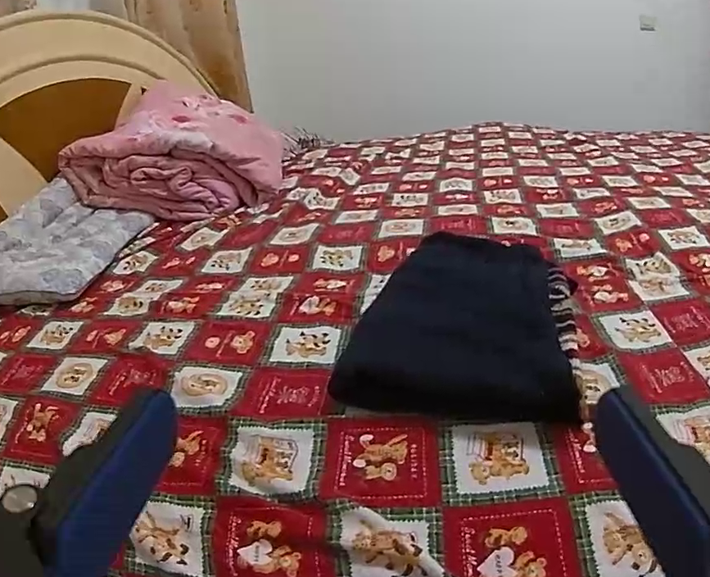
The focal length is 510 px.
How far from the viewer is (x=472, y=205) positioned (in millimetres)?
931

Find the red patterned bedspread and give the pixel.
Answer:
[398, 541]

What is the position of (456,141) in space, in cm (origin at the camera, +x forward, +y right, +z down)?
(151.8, 32.0, -46.3)

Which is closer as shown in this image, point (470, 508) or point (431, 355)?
point (470, 508)

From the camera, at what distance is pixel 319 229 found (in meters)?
0.89

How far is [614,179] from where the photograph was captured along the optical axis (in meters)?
1.01

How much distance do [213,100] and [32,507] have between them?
1401 mm

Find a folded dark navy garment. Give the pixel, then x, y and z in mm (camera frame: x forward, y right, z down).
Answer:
(457,332), at (452, 93, 41)

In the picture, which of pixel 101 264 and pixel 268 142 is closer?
pixel 101 264

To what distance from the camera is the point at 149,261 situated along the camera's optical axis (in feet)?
2.78

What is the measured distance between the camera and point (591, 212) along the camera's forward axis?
85.0cm

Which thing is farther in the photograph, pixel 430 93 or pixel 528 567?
pixel 430 93

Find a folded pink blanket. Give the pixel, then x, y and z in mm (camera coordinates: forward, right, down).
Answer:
(177, 163), at (1002, -383, -260)

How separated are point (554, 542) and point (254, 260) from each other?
2.060 feet

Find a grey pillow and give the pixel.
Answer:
(38,249)

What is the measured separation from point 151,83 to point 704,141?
1.74m

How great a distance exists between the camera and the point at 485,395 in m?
0.40

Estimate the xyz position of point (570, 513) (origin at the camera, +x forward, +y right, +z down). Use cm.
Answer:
(32.3, 15.7, 17.1)

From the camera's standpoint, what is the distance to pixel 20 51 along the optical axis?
838 mm

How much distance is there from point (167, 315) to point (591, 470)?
1.794ft

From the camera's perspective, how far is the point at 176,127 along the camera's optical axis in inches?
39.81
